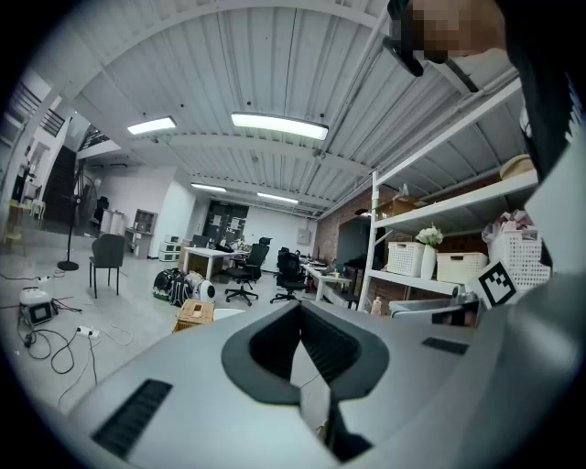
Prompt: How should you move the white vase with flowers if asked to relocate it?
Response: Grip it gently and keep it upright.

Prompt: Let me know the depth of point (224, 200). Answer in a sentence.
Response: From the viewpoint of this photo, point (224, 200) is 16.3 feet away.

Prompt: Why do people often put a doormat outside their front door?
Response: It lets people wipe dirt and water off their shoes before going inside.

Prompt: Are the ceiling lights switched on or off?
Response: The ceiling lights are switched on.

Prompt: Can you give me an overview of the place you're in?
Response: I'm in a bright, open workspace with a white ceiling and long overhead lights. There are desks and office chairs toward the back, and a white shelving unit with baskets on the right. Cables and some equipment lie on the floor to the left.

